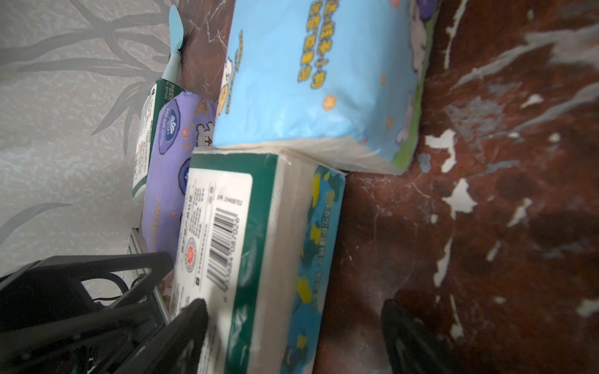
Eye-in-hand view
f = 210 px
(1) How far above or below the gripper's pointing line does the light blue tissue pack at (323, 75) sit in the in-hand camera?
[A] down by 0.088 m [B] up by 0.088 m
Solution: B
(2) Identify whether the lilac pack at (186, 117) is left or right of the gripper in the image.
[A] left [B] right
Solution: A
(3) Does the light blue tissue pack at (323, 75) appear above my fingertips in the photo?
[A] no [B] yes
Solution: B
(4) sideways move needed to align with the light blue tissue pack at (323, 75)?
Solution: Right by 0.009 m.
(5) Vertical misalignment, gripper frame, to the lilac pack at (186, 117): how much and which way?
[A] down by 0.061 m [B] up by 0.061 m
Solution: B
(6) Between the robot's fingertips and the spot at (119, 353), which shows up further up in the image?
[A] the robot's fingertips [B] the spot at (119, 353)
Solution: A
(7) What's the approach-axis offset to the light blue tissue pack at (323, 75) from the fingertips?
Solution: 0.009 m.
